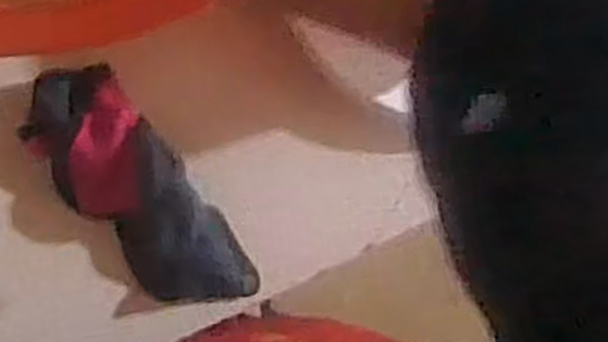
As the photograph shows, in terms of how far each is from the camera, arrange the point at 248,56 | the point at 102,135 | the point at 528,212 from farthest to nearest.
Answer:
1. the point at 248,56
2. the point at 102,135
3. the point at 528,212

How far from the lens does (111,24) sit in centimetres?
43.7

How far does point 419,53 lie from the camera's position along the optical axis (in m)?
0.348

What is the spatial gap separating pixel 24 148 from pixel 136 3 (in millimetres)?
156

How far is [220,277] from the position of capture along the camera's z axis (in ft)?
1.842

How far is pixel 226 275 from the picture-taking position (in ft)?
1.847

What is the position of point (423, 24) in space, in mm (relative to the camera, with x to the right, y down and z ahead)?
(42, -52, 343)

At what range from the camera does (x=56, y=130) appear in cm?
53.4

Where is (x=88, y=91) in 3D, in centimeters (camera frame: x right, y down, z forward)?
(-12.3, -4.5, 54.5)

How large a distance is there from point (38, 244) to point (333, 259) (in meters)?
0.175

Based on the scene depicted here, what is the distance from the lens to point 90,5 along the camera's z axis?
434mm

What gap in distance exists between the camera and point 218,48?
2.010 ft

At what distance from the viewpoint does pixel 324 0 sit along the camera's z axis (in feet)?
1.195

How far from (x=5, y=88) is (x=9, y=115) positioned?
1.6 centimetres

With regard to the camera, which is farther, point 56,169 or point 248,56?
point 248,56

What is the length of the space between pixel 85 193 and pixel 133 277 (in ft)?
0.190

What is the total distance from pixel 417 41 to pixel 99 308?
0.954 ft

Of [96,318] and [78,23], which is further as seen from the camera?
[96,318]

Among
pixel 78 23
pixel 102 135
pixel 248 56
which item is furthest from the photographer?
pixel 248 56

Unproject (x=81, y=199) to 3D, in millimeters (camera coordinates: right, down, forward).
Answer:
(-125, 16, 536)

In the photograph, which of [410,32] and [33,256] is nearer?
[410,32]

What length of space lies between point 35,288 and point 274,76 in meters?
0.196

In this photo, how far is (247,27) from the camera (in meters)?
0.609
